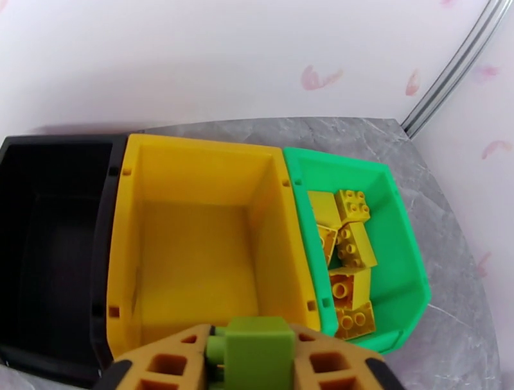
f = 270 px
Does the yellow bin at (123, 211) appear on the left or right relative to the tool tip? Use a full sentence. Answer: With the gripper as reference, the yellow bin at (123, 211) sits to the left.
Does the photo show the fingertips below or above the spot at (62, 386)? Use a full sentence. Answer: The fingertips appear above the spot at (62, 386) in the photo.
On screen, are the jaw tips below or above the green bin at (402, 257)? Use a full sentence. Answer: The jaw tips appear below the green bin at (402, 257) in the shot.
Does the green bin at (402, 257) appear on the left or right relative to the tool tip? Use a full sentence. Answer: With the gripper as reference, the green bin at (402, 257) sits to the right.
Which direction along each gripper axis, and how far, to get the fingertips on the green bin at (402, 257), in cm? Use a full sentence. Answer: In the gripper's frame, the offset from the fingertips to the green bin at (402, 257) is 13.8 cm to the right, 5.9 cm down and 10.6 cm forward.
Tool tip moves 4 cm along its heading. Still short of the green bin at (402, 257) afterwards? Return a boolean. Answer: true
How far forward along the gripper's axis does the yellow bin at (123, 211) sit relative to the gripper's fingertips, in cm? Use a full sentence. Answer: Measured along the approach axis, the fingertips are short of the yellow bin at (123, 211) by 7.2 cm.
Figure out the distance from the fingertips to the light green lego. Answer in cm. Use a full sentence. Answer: Measured at the fingertips, my distance to the light green lego is 3.3 cm.
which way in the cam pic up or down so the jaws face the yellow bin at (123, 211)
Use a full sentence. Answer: To face the yellow bin at (123, 211) head-on, the arm should shift in its camera frame up.
